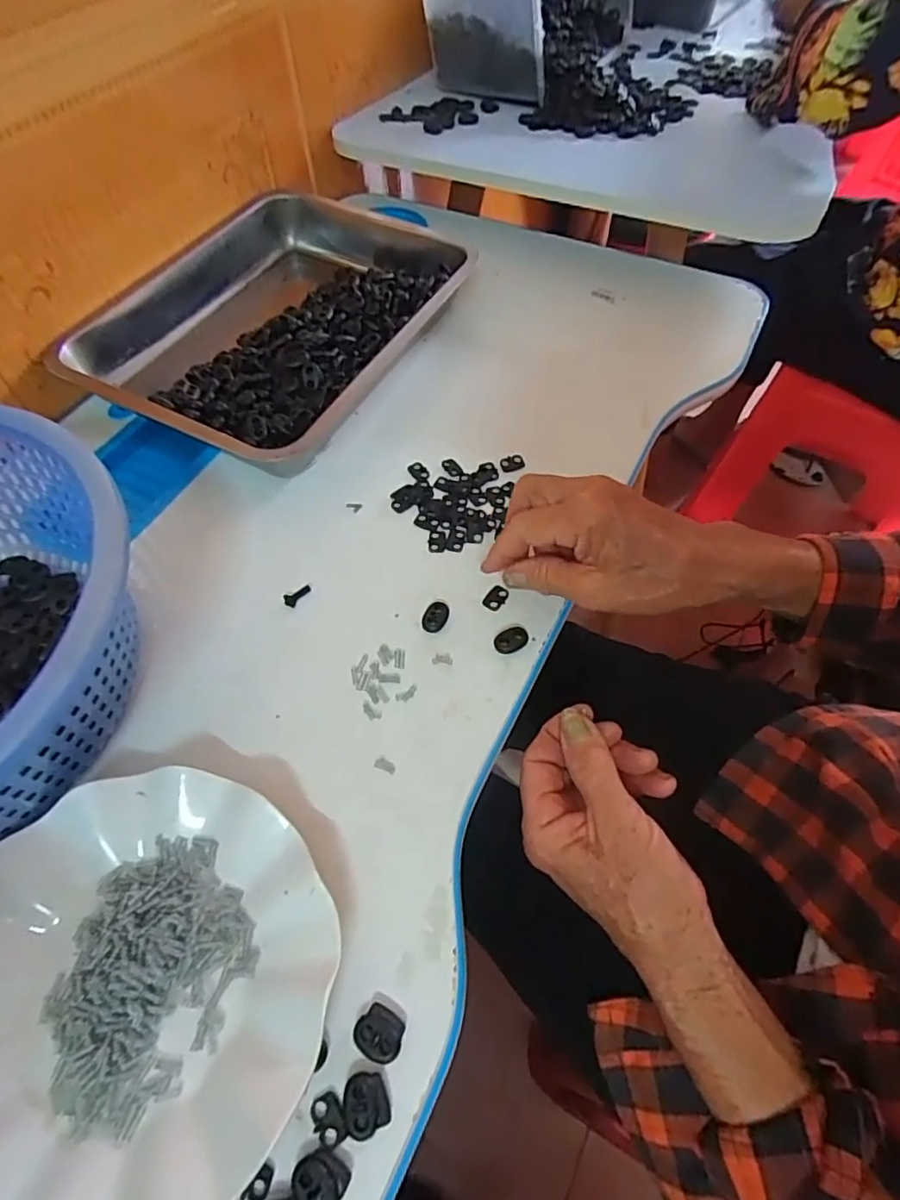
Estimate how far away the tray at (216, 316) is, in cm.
50.9
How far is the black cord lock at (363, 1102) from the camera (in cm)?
24.8
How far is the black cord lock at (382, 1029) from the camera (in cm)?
26.1
